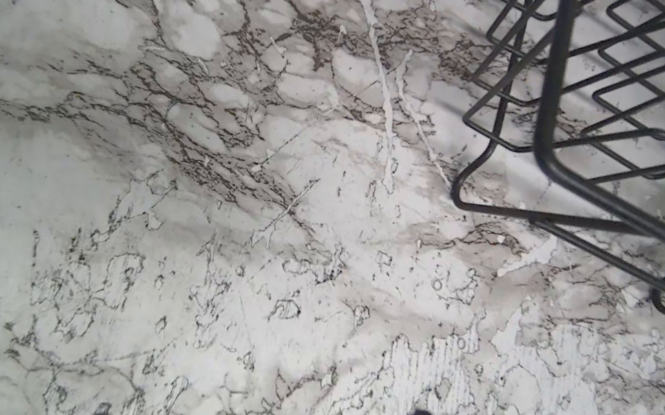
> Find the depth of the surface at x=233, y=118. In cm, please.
around 21.8cm
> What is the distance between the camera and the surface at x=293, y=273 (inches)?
around 8.8in
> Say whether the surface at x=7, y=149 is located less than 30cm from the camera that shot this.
yes
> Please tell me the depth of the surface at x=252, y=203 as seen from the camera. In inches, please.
around 8.6in
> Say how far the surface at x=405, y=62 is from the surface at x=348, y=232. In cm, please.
around 9.5cm
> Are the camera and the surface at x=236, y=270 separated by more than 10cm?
yes
